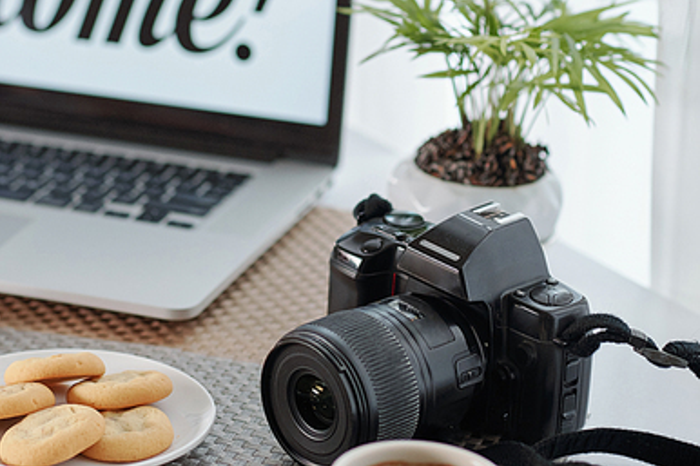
dist the camera lens seen at (370, 378) to the white ceramic pot seen at (472, 194) (cm) = 24.0
the camera lens seen at (370, 378) breadth (cm) = 6.6
farther from camera (the white ceramic pot seen at (472, 194) vs the dslr camera seen at (428, 339)) = white ceramic pot
the dslr camera seen at (428, 339) - width (cm) = 12.9
